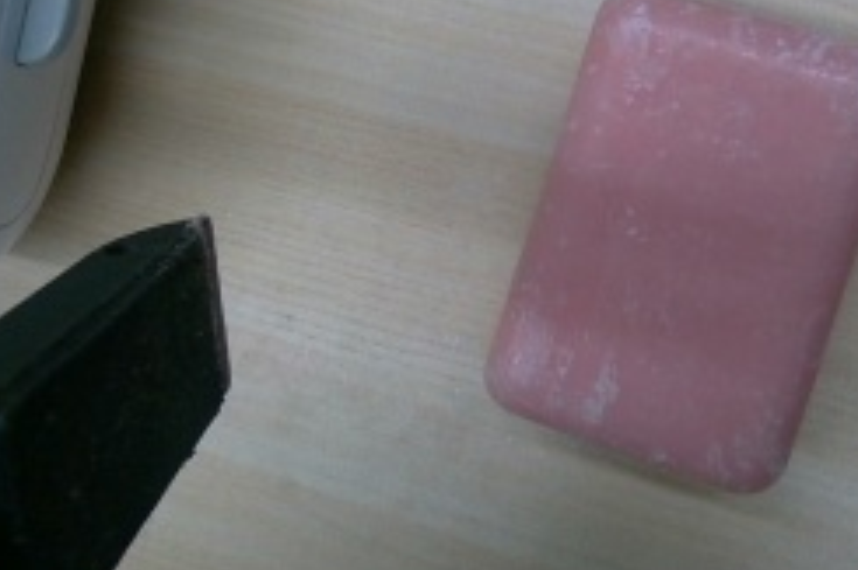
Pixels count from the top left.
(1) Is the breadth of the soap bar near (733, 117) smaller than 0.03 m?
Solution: no
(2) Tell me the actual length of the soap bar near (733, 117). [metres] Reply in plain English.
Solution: I'd put the soap bar near (733, 117) at 0.074 m.
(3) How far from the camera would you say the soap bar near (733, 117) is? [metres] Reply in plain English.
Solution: Roughly 0.121 m.
